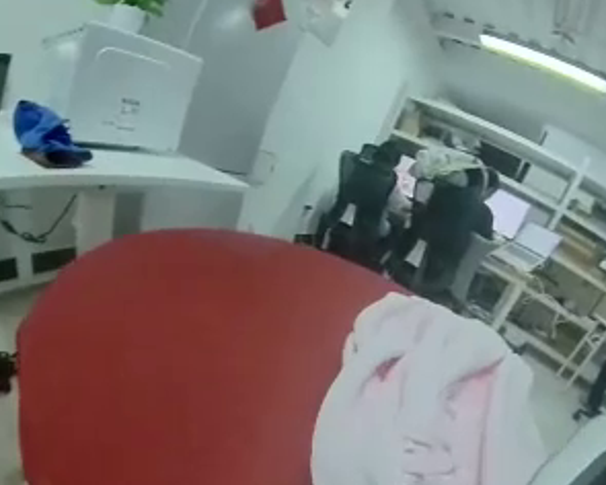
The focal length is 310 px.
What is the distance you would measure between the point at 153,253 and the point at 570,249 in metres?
3.161

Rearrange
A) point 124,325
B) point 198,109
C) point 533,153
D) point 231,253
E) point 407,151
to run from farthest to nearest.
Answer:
1. point 407,151
2. point 533,153
3. point 198,109
4. point 231,253
5. point 124,325

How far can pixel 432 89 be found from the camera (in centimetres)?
356.2

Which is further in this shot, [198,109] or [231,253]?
[198,109]

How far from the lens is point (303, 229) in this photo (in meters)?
2.813

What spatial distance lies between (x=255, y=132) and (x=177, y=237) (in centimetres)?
114.7

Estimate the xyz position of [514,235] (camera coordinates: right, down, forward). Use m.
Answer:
(1.685, -0.155, 2.188)

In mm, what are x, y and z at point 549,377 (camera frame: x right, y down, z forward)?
(2181, 1091, 1983)

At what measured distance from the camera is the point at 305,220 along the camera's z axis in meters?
2.768

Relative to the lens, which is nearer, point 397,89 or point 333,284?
point 333,284

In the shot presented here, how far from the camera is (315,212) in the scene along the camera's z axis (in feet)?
9.334

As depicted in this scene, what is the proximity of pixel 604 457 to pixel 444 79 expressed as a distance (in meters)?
4.562

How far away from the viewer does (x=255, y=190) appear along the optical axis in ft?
6.872

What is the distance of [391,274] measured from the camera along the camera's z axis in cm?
186.8

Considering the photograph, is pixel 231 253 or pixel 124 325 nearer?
pixel 124 325

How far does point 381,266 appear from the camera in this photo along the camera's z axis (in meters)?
2.258

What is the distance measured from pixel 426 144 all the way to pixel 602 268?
2095 mm

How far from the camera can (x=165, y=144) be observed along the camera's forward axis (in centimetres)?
81.5

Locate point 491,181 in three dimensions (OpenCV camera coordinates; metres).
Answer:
(1.103, -0.431, 1.700)

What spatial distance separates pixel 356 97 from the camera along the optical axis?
8.354 feet

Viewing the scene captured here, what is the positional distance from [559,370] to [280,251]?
123.18 inches

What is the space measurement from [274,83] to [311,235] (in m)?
1.726

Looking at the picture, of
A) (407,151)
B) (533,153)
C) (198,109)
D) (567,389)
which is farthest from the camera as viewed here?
(407,151)
